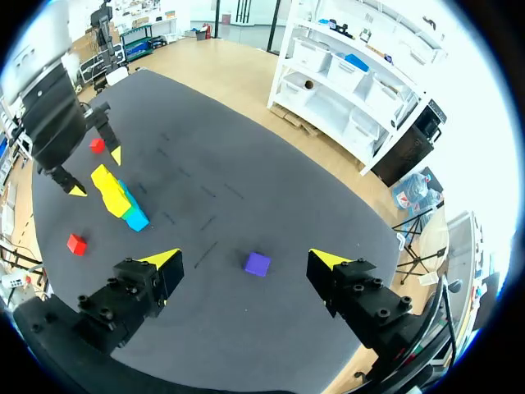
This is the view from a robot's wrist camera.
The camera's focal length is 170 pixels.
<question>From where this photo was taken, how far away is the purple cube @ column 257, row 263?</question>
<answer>That's 23.5cm.</answer>
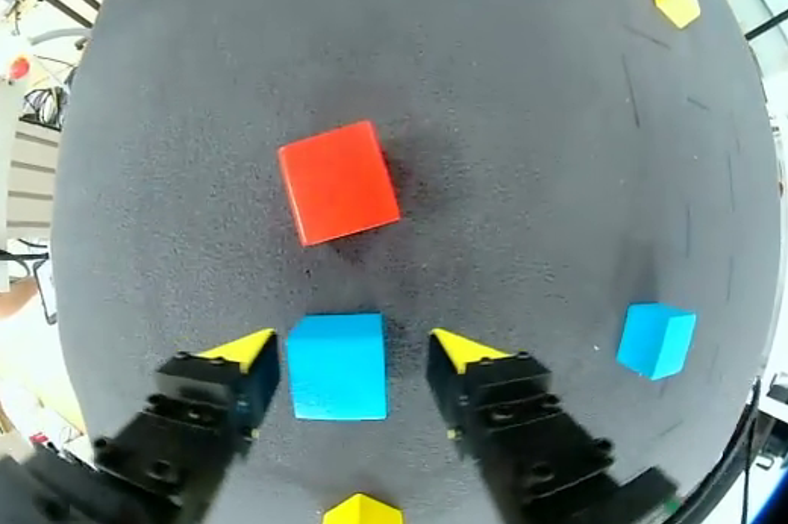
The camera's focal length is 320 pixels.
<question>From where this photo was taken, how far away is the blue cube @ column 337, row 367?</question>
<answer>That's 8.4cm.</answer>
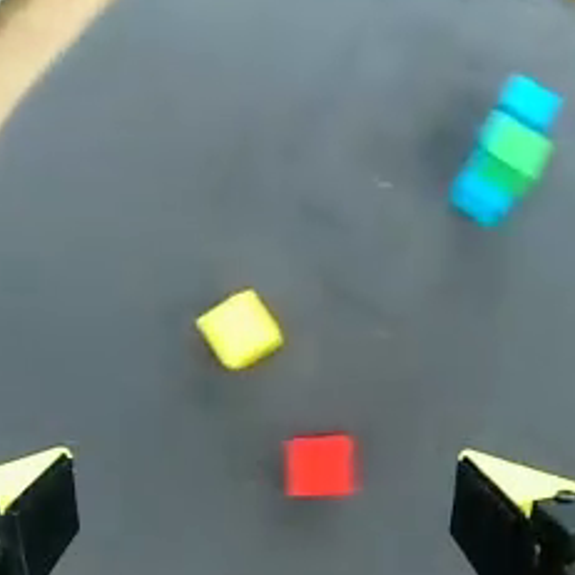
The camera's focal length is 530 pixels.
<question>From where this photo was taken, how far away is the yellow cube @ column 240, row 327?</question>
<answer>That's 28.0cm.</answer>
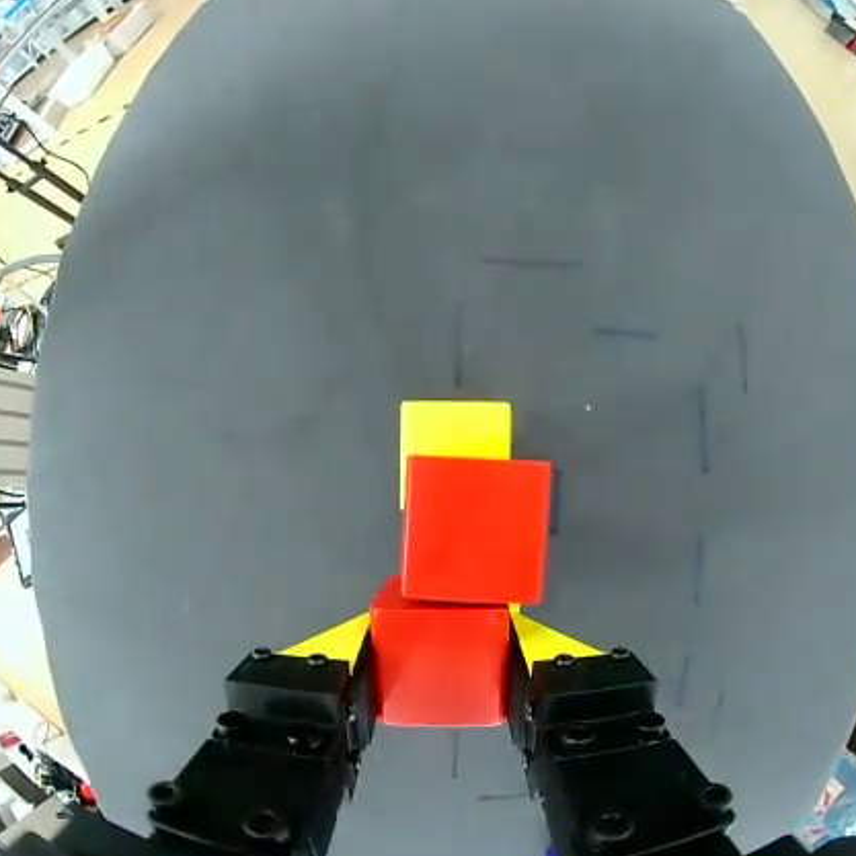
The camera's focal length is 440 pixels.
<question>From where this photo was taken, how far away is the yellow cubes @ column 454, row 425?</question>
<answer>That's 11.7cm.</answer>
